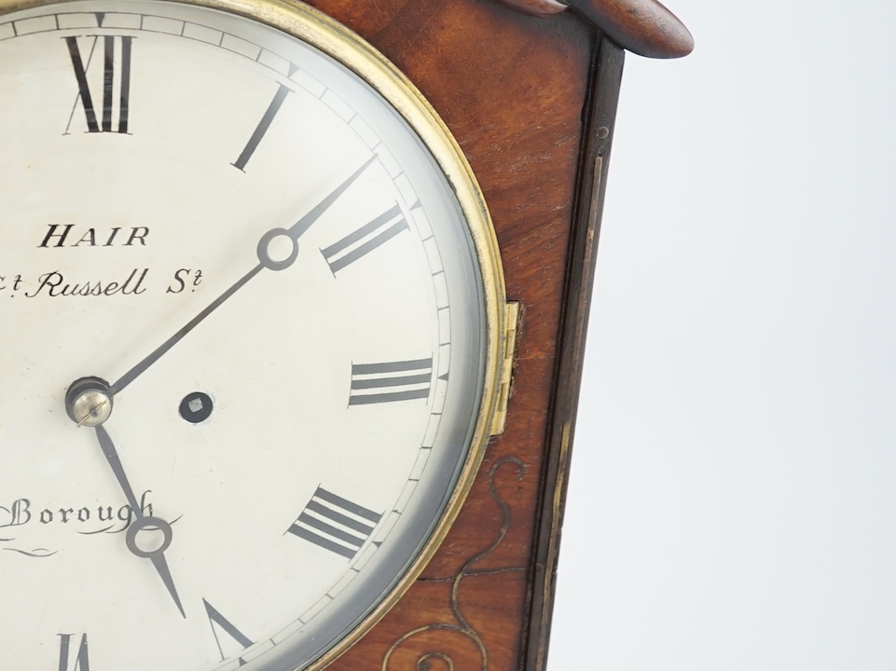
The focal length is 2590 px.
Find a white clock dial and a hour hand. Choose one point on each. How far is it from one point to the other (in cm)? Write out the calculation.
White clock dial: pixel (80, 375), depth ≈ 66.1 cm
Hour hand: pixel (142, 521), depth ≈ 67.9 cm
Offset across the image ≈ 4.2 cm
Depth offset = 67.9 − 66.1 = 1.8 cm
Straight-line distance = √(offset across the image² + depth offset²) = √(4.2² + 1.8²) = 4.6 cm
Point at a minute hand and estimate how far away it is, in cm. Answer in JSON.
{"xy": [248, 274], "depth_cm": 65.9}
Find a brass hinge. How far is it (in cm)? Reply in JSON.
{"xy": [506, 365], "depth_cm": 68.8}
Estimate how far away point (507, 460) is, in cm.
70.4
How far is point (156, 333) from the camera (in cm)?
66.1
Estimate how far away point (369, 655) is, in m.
0.717
